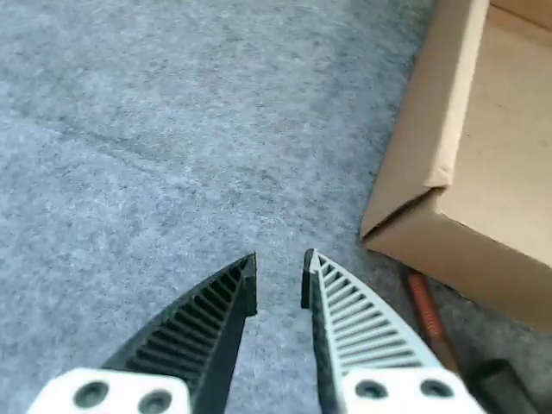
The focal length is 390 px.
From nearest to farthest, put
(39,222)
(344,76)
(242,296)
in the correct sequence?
1. (242,296)
2. (39,222)
3. (344,76)

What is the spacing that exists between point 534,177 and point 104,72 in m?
0.208

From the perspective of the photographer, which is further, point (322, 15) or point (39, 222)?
point (322, 15)

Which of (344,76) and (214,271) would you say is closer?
(214,271)

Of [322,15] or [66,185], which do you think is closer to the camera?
[66,185]

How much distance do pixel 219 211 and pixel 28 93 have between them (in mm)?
97

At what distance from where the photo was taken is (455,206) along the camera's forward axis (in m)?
0.177

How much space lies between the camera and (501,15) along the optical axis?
22.3 cm

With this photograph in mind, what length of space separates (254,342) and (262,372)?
0.011 m

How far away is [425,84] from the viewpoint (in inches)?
6.34

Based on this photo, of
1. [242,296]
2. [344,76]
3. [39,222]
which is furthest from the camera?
[344,76]

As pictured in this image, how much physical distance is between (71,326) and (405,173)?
131mm

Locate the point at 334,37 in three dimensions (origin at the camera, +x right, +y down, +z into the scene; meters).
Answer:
(0.033, -0.085, 0.203)

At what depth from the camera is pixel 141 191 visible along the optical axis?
16.1 centimetres

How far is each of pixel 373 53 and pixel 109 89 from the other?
132 millimetres

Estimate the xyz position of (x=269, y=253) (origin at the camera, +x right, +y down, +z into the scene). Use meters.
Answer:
(0.000, 0.021, 0.161)

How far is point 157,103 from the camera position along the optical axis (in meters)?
0.175

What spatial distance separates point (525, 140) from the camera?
0.197 metres

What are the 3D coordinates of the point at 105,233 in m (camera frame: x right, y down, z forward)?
(-0.064, 0.012, 0.153)

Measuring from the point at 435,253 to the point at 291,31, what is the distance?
0.130 metres

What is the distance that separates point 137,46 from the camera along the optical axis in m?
0.182

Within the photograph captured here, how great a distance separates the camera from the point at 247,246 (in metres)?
0.160

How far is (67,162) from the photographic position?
16.1cm
